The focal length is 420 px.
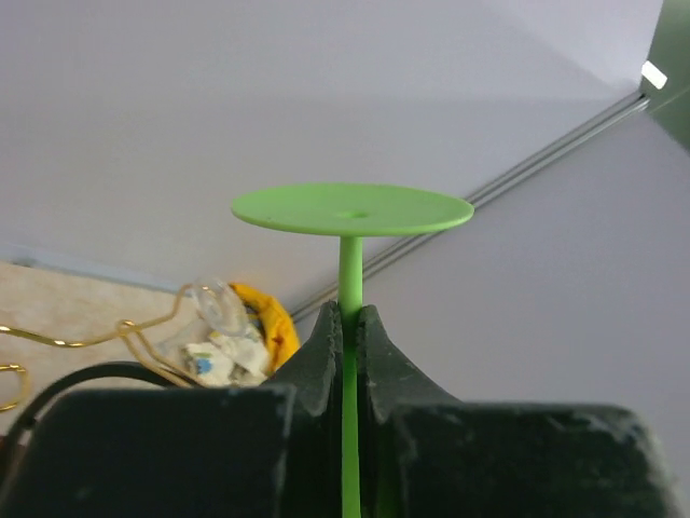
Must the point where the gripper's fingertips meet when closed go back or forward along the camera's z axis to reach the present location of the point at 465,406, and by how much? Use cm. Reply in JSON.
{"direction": "back", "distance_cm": 11.5}

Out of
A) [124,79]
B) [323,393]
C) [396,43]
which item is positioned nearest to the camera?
[323,393]

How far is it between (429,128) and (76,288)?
589 mm

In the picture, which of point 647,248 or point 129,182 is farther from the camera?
point 647,248

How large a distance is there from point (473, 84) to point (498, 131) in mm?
171

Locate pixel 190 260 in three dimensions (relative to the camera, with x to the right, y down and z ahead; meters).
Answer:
(-0.283, 0.002, 0.743)

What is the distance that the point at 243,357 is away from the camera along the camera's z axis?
73.2 centimetres

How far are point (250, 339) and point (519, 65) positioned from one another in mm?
642

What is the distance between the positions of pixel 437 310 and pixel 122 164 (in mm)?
706

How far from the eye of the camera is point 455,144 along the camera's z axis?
2.541 ft

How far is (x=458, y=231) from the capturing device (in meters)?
1.00

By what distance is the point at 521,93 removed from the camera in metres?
0.72

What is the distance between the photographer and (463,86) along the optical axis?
25.44 inches

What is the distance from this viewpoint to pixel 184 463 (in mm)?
31

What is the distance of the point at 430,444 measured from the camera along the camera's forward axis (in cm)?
3.2

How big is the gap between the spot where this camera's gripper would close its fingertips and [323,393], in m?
0.07

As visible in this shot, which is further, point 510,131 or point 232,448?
point 510,131

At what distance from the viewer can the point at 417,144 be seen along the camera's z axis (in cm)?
72.6

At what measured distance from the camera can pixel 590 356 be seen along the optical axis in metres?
0.82

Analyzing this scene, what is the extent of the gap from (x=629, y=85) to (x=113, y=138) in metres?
0.95

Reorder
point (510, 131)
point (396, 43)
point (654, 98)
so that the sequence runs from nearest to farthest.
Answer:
point (396, 43) → point (510, 131) → point (654, 98)

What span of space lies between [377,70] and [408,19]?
72mm

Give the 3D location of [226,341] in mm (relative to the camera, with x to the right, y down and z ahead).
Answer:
(-218, 144, 742)

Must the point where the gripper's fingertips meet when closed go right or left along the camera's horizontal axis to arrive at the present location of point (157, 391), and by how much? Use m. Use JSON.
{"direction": "left", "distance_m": 0.017}

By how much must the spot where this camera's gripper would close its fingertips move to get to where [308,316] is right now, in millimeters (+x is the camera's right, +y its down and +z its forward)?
(-110, 131, 960)

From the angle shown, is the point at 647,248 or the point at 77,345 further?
the point at 647,248

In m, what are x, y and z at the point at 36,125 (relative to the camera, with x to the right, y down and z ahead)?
(-0.325, -0.138, 0.430)
